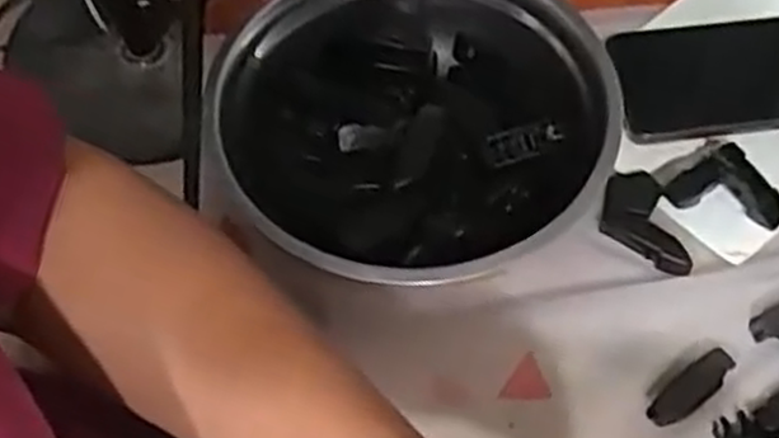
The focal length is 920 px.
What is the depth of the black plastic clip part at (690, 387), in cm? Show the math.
Endpoints: (649, 420), (730, 355)
Actual span ≈ 5.1 cm
Apparent span = sqrt((730 - 649)^2 + (420 - 355)^2) = 104 px
Distance = focal length * actual span / apparent span = 920 * 5.1 / 104 = 45.1 cm
